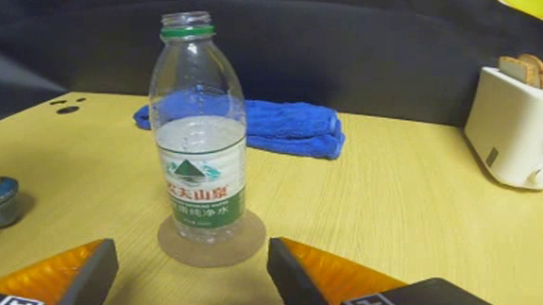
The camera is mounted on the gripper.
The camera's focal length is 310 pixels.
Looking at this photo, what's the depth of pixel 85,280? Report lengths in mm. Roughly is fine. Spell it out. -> ninety-two millimetres
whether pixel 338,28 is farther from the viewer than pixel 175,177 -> yep
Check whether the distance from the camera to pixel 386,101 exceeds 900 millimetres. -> nope
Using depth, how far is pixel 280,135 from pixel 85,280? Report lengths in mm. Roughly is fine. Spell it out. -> three hundred seventy-six millimetres
